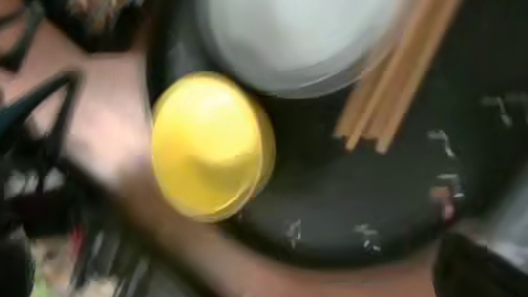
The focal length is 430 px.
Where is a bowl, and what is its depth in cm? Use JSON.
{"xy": [210, 142], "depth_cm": 42.0}
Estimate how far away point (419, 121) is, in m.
0.314
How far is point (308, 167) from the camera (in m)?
0.362
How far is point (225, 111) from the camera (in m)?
0.406
